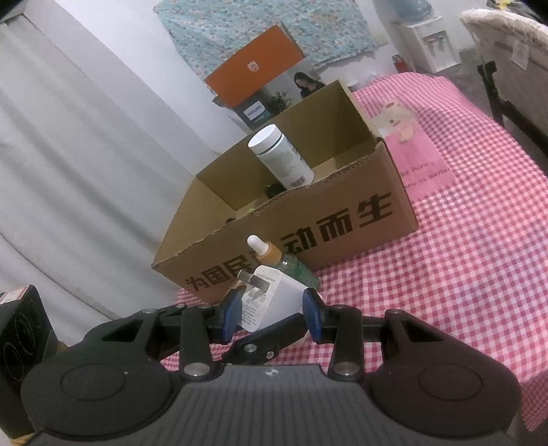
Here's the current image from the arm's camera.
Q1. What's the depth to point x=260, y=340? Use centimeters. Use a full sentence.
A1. In this image, the depth of point x=260, y=340 is roughly 11.6 centimeters.

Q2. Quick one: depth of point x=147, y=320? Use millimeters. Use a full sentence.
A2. Along the camera's viewing axis, point x=147, y=320 is 78 millimeters out.

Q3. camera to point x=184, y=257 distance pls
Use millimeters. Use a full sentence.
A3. The distance between the lens and point x=184, y=257 is 266 millimeters.

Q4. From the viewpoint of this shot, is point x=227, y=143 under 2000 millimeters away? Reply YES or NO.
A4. YES

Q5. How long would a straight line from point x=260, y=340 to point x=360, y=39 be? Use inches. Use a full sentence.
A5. Measured point to point, point x=260, y=340 and point x=360, y=39 are 69.4 inches apart.

